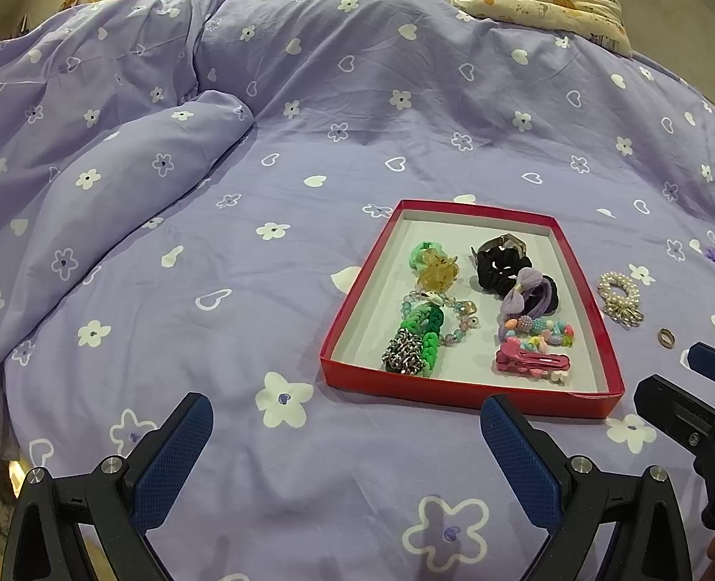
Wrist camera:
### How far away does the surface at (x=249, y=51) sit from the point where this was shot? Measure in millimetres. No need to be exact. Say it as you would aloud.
Five hundred sixty millimetres

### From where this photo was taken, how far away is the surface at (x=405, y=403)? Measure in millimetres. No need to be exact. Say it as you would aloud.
One hundred ninety-seven millimetres

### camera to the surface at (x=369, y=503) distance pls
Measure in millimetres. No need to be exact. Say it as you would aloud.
One hundred forty-three millimetres

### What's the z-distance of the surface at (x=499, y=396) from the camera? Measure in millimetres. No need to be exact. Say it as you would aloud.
One hundred one millimetres

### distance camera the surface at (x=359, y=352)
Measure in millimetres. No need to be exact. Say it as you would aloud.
Two hundred forty-two millimetres

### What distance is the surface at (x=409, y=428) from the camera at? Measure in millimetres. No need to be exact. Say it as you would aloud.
One hundred eighty-two millimetres

